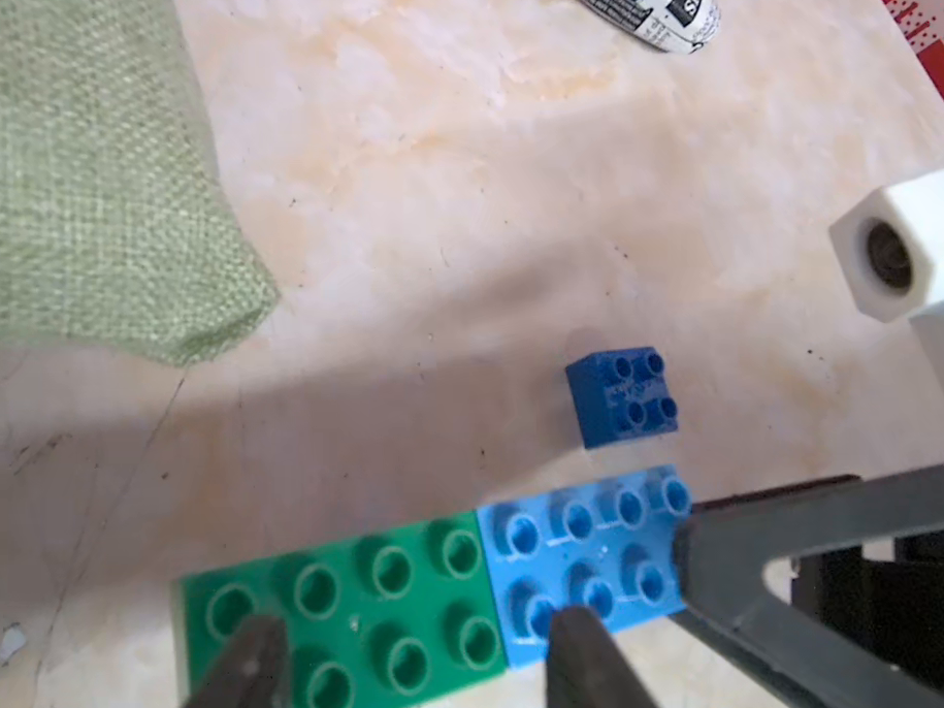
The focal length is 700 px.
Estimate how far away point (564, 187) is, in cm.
31.2
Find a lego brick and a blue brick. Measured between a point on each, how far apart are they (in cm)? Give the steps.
Lego brick: at (386, 601), depth ≈ 13.6 cm
Blue brick: at (626, 407), depth ≈ 25.3 cm
Gap across the image ≈ 8.3 cm
Depth gap = 25.3 − 13.6 = 11.7 cm
Straight-line distance = √(gap across the image² + depth gap²) = √(8.3² + 11.7²) = 14.3 cm
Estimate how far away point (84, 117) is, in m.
0.12
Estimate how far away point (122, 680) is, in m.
0.18
